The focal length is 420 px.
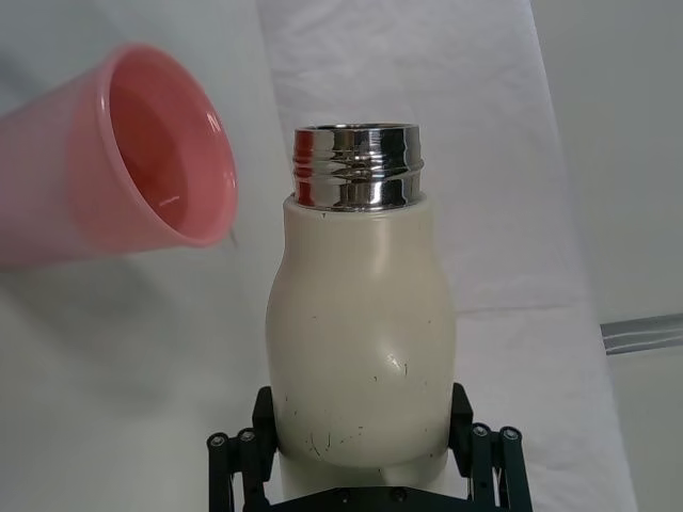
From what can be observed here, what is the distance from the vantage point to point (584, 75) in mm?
632

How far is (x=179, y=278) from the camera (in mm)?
244

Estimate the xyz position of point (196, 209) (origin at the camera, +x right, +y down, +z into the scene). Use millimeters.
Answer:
(-59, -21, 163)

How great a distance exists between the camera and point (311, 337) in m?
0.125

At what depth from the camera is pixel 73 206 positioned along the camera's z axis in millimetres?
127

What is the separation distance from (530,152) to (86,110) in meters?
0.474

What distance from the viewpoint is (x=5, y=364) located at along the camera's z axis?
5.75 inches

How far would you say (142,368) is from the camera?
0.205 meters

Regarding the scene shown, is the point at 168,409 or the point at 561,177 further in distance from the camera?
the point at 561,177

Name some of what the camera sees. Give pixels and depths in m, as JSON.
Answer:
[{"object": "thermos", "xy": [361, 331], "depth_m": 0.121}, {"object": "pink cup lid", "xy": [116, 160], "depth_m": 0.116}]

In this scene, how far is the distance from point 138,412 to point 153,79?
0.147 meters

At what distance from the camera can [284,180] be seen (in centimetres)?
43.0

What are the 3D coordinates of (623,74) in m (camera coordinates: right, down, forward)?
(0.411, -0.281, 0.621)

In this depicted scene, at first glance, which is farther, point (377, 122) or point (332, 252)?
point (377, 122)

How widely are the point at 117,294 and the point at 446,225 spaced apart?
39.3cm

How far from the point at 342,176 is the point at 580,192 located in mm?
650

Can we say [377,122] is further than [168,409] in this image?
Yes

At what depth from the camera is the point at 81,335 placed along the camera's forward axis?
17.6 cm
